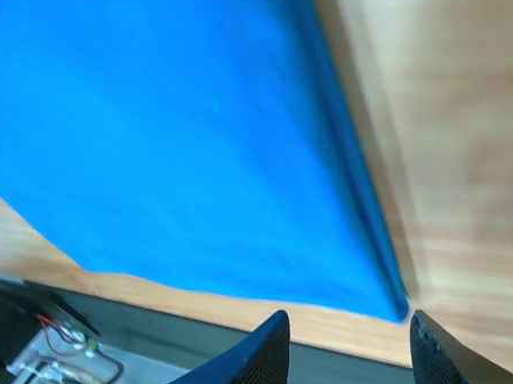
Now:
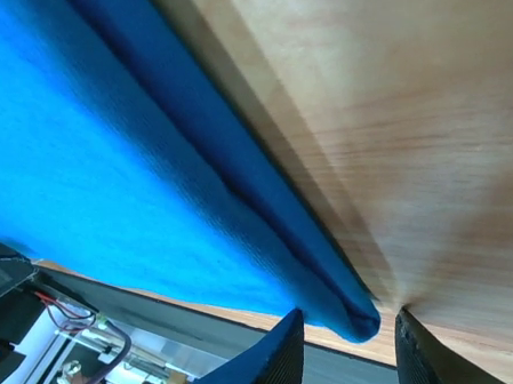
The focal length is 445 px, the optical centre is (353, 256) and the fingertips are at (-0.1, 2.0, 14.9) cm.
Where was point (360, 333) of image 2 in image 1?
[393, 317]
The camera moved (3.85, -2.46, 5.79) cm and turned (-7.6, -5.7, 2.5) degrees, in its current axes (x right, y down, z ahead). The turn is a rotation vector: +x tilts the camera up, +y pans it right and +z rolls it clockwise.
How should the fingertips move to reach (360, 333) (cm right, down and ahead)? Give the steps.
Same point in image 1: (393, 317)
Lens distortion: small
With the camera's turn undone = (393, 317) rotated by (7.6, 5.7, -2.5) degrees = (439, 255)
Disparity in x = 439 - 360 = 79 px
Pixels from centre = 439 - 353 = 86 px
Depth = (focal length * move right - pixels from centre * move ahead) / disparity = (445 * 3.85 - 86 * 5.79) / 79 = (1713.25 - 497.94) / 79 = 1215.31 / 79 = 15.4 cm
Right of the camera = (x - centre x) * depth / focal length = (360 - 353) * 15.4 / 445 = 0.2 cm
Down from the camera = (y - centre y) * depth / focal length = (333 - 256) * 15.4 / 445 = 2.7 cm
From the fingertips = (right, down, depth) - fingertips = (0.2, 2.7, 15.4) - (-0.1, 2.0, 14.9) = (0.3, 0.7, 0.5) cm
Would closing now pinch that exact spot? yes
